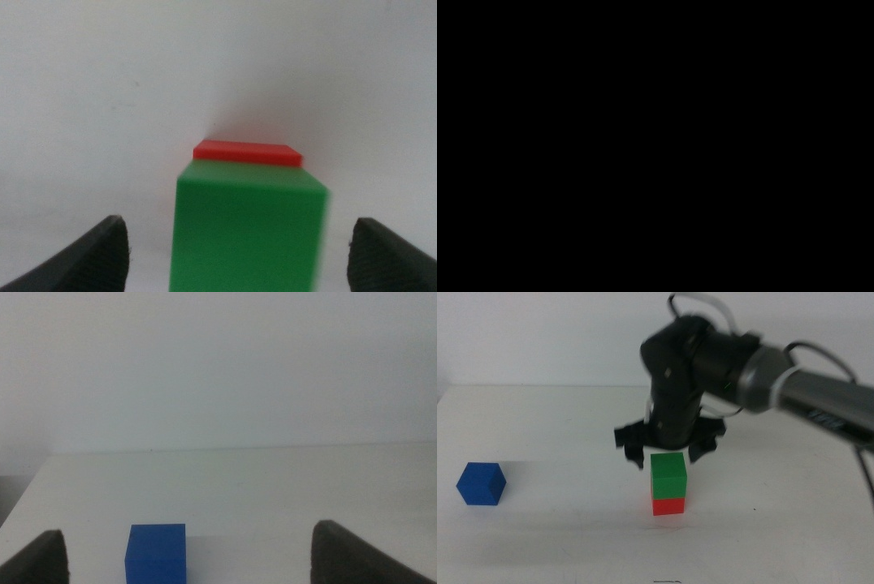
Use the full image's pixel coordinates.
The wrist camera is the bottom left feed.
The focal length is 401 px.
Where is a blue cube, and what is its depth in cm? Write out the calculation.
Position in the image: (157, 564)
Opposite edges: (125, 566), (185, 564)
Size in pixels = sqrt((185 - 125)**2 + (566 - 564)**2) = 60 px
Real size ~ 4.8 cm
Distance from the camera = focal length * real size / size in pixels = 401 * 4.8 / 60 = 32.1 cm
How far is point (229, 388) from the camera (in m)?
0.610
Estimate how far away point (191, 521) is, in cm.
46.8
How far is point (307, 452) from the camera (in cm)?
62.9
